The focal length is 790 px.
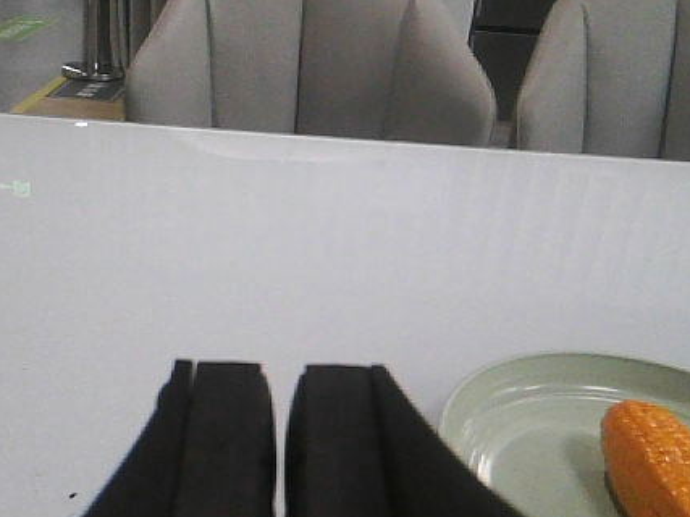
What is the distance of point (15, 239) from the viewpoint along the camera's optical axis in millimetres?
570

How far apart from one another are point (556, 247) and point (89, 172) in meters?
0.410

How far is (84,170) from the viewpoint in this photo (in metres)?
0.705

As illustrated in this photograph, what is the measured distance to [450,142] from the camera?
42.01 inches

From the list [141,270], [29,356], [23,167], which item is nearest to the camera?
[29,356]

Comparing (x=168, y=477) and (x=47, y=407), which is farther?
(x=47, y=407)

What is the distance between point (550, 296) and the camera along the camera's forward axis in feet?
1.885

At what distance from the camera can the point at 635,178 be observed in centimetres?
83.6

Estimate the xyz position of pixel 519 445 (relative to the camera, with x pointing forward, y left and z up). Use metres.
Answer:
(0.401, -0.085, -0.091)

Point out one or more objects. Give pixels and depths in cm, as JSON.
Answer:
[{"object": "plate", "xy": [524, 433], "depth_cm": 40.9}]

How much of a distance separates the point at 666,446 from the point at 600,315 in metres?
0.209

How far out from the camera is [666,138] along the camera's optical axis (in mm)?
1187

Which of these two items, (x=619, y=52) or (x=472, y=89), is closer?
(x=472, y=89)

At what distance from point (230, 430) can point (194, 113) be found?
3.247ft

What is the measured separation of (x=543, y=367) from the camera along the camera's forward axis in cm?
44.2

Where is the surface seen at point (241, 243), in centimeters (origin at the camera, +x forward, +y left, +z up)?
(60.5, 8.0, 1.2)

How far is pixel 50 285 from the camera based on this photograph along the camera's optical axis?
0.518 meters

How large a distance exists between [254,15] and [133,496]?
1.062 metres
